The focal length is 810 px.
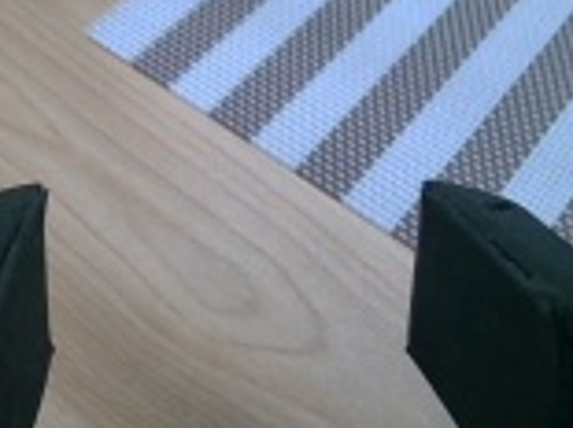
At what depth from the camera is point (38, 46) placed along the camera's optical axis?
17.6cm

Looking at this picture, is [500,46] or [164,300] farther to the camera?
[500,46]

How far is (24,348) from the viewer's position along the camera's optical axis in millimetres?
82

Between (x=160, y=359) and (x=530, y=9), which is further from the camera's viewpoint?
(x=530, y=9)

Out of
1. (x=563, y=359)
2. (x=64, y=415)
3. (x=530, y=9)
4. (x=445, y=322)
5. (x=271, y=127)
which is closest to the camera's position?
(x=563, y=359)

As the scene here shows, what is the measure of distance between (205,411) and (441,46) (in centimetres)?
9.8

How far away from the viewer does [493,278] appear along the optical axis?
0.085 meters

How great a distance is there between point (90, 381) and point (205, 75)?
7.2 cm

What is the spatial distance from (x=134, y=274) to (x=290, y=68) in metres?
0.060

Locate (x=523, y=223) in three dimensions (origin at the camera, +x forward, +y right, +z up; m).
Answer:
(0.092, 0.025, -0.001)

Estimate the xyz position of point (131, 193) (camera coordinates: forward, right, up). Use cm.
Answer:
(15.7, -3.1, 0.4)

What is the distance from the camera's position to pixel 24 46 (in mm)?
176

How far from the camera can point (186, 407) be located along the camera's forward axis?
13.6 cm

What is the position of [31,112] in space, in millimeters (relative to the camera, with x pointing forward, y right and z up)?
(166, -55, 22)

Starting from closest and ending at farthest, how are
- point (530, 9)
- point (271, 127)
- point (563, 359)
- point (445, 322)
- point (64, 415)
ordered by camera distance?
point (563, 359) < point (445, 322) < point (64, 415) < point (271, 127) < point (530, 9)

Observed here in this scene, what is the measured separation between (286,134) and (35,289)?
88mm

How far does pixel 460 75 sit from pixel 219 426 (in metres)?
0.092

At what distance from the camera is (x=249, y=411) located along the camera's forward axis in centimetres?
13.7

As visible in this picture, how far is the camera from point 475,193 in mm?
98

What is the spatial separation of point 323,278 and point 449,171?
0.117 ft

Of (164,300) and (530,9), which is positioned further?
(530,9)

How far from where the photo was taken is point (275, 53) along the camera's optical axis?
17.9 centimetres

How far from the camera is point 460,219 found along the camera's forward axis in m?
0.092
